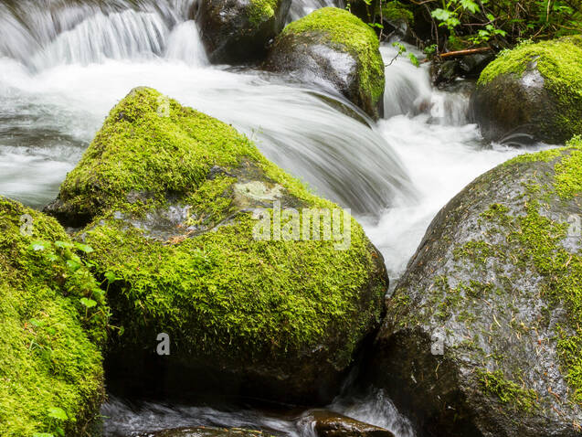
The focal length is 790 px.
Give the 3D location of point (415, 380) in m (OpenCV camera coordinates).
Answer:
(0.72, 0.94, 4.52)

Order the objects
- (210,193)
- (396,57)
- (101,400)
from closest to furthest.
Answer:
(101,400), (210,193), (396,57)

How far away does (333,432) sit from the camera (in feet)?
14.0

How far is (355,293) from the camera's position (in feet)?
16.0

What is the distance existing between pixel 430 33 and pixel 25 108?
577cm

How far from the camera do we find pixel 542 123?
8625 millimetres

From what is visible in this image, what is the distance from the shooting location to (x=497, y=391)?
13.8ft

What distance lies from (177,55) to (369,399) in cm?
666

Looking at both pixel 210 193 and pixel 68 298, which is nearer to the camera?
pixel 68 298

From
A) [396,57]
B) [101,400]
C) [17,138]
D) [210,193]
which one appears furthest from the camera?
[396,57]

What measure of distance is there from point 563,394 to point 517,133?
513 cm

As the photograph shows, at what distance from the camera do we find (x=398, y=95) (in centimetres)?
1009

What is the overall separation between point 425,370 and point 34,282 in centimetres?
221

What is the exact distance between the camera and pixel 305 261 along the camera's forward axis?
473cm

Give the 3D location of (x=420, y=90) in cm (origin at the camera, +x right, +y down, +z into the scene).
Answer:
(168, -164, 1031)

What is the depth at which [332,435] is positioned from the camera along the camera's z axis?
427cm

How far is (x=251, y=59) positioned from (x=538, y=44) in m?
3.46

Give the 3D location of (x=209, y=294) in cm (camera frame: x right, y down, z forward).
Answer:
(-45, 43, 441)

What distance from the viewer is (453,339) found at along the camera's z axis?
14.5 feet

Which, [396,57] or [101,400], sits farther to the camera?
[396,57]

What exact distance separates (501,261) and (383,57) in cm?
661

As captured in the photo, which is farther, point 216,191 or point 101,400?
point 216,191

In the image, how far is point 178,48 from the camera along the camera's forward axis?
409 inches
